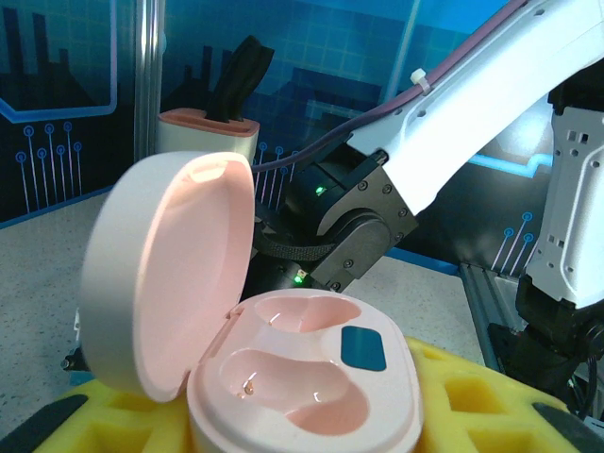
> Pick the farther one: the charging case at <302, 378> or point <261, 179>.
I think point <261, 179>.
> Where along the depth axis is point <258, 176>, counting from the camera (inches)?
Close to 31.5 in.
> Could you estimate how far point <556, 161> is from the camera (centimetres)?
Estimated at 33.5 cm.
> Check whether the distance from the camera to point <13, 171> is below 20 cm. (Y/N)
N
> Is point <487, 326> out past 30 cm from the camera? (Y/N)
Y
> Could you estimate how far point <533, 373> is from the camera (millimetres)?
Roughly 422 mm from the viewpoint.
